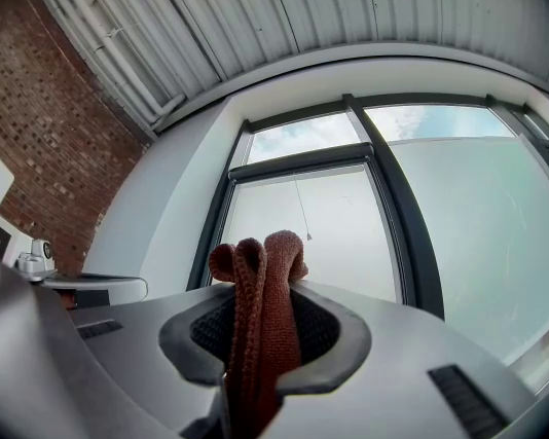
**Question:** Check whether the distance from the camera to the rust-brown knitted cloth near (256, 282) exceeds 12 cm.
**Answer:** no

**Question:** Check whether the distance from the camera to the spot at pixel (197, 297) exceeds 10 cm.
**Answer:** no

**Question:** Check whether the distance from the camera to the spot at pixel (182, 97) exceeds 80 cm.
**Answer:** yes

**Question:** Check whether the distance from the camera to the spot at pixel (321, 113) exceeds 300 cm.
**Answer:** no

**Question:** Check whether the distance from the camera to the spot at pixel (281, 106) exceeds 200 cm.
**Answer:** no

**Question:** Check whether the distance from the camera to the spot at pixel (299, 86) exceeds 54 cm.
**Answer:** yes

